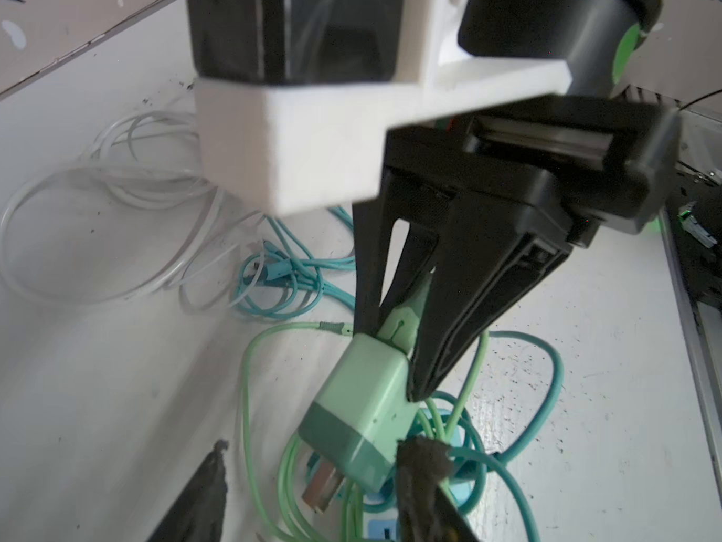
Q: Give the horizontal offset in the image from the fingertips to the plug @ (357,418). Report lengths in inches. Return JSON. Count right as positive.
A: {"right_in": 0.7}
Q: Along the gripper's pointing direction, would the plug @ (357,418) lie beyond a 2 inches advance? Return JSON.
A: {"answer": false}
